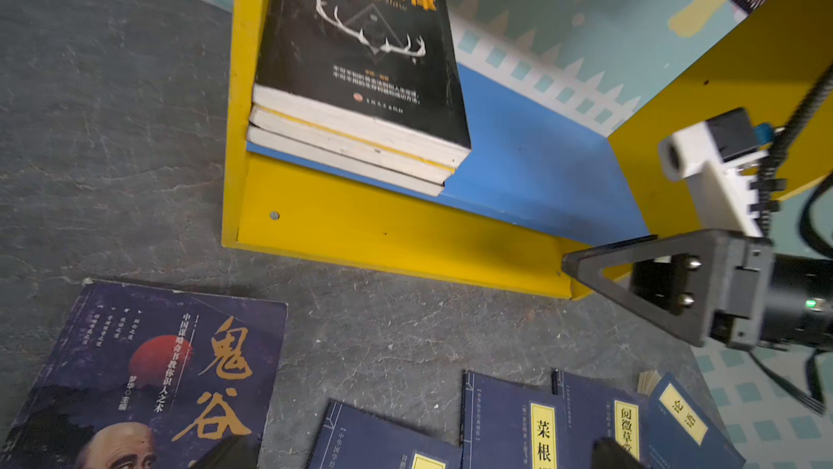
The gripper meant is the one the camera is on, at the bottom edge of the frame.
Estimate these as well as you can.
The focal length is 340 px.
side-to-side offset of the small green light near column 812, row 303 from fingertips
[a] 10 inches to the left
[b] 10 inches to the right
b
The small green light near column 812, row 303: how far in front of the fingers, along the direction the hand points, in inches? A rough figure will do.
5 inches
